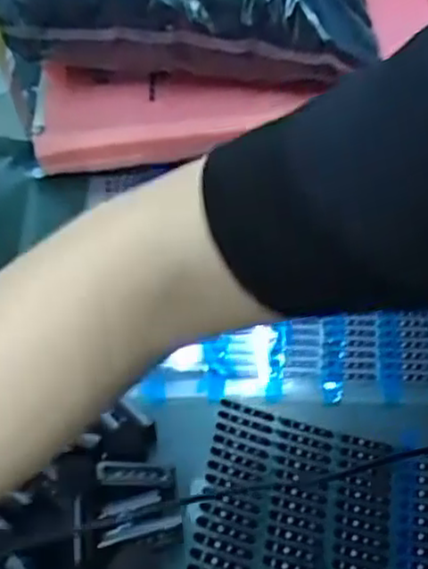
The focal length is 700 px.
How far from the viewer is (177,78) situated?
628mm

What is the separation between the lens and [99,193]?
621 millimetres

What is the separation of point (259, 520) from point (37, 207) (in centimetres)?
37.7

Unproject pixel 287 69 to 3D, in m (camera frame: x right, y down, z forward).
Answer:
(0.060, -0.166, 0.600)

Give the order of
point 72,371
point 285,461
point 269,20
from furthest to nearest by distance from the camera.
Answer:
point 269,20, point 285,461, point 72,371

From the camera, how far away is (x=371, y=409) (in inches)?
16.31

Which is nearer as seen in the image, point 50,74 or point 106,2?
point 106,2

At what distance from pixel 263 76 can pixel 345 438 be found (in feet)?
1.095

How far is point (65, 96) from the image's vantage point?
680mm

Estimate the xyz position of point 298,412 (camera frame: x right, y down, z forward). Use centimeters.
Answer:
(5.0, 7.7, 41.1)

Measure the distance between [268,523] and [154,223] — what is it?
0.181 m

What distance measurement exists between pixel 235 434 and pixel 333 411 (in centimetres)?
6.9

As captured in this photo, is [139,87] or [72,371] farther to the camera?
[139,87]

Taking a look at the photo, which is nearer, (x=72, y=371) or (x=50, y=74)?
(x=72, y=371)

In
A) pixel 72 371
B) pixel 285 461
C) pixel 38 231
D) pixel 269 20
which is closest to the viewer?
pixel 72 371

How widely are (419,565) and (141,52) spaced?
0.458 m

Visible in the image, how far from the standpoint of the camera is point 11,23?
0.619 meters

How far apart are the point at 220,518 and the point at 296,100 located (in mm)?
395

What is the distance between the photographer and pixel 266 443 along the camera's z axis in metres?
0.384

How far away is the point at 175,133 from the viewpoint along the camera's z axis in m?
0.578

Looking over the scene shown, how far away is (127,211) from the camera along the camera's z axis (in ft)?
0.825

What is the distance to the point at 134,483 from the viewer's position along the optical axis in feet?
1.262

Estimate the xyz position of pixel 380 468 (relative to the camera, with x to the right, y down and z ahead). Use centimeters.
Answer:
(9.5, 10.5, 38.5)
